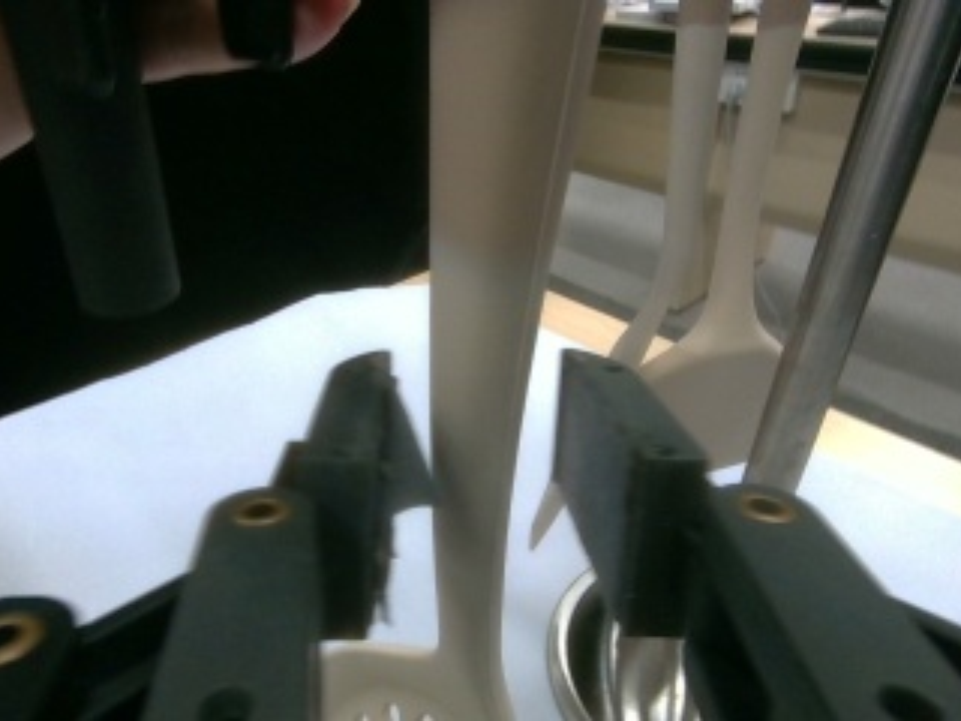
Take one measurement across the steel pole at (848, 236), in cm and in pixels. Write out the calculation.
True size ≈ 1.8 cm
Opposite edges: (823, 226), (884, 250)
Apparent size = √((884 − 823)² + (250 − 226)²) = 66 px
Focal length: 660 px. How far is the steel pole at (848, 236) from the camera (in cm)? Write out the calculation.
Distance from the camera = focal length × true size ÷ apparent size = 660 × 1.8 ÷ 66 = 18.0 cm
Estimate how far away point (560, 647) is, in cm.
31.1
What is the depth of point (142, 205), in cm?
15.5
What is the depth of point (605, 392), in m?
0.089
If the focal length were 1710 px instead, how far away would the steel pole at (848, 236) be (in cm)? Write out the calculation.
Distance from the camera = focal length × true size ÷ apparent size = 1710 × 1.8 ÷ 66 = 46.6 cm
